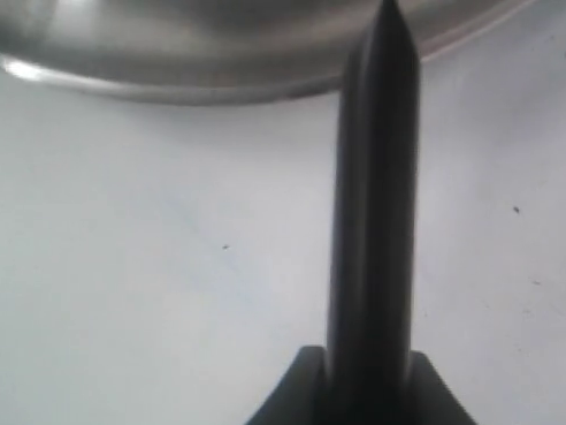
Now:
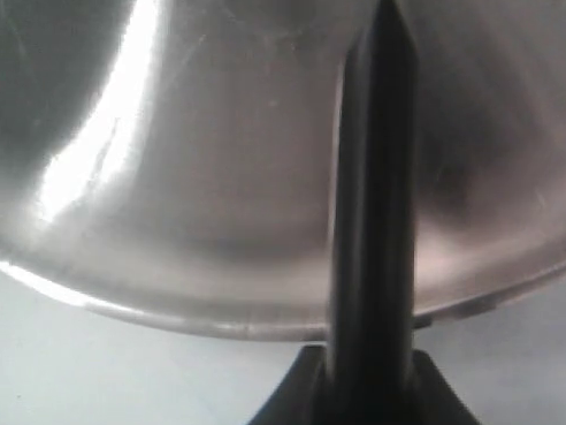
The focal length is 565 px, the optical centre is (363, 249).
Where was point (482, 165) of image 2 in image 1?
out of view
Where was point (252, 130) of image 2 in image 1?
out of view
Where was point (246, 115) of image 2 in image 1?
out of view
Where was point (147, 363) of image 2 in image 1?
[112, 175]
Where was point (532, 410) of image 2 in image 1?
[475, 186]
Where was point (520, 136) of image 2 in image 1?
out of view
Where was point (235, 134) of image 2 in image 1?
out of view
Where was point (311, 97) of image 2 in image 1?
out of view
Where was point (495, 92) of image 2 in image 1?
out of view
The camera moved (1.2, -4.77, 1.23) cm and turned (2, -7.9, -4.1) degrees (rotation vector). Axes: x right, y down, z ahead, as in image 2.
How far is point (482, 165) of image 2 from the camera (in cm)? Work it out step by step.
Match in image 1: out of view, so can't triangulate
Depth ≈ 12.0 cm
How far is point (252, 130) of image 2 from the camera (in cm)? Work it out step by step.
Match in image 1: out of view, so can't triangulate
Depth ≈ 12.3 cm
